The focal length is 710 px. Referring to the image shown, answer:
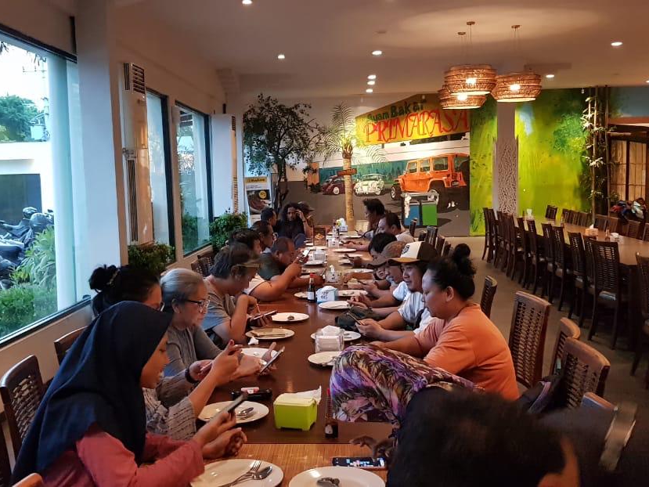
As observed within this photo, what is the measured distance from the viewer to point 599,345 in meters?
6.61

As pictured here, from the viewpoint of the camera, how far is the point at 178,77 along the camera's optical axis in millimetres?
8835

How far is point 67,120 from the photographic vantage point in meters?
5.75

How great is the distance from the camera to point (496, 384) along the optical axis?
2.74 meters

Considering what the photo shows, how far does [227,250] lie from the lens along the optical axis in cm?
392

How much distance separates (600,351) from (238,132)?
26.2 feet

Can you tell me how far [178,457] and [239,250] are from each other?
6.56 ft

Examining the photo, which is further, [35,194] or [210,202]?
[210,202]

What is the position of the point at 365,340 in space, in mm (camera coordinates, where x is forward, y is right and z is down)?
(3780, 215, 513)

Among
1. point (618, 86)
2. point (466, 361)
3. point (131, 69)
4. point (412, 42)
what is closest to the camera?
point (466, 361)

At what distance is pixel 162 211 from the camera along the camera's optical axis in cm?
830

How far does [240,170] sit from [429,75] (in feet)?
12.6

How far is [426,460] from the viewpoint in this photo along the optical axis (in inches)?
40.1

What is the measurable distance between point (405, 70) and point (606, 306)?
241 inches

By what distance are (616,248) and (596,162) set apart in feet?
32.0

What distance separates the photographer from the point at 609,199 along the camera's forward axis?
15788 millimetres

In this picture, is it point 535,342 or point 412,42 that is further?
point 412,42

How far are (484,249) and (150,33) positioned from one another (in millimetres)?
7493

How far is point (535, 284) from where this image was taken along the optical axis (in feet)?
30.2

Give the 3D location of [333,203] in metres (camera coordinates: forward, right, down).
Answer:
(16.08, 0.21, -0.91)

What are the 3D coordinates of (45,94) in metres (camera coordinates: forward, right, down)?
(5.39, -2.15, -1.15)

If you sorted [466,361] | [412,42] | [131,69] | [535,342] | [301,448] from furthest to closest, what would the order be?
[412,42], [131,69], [535,342], [466,361], [301,448]

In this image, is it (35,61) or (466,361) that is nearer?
(466,361)
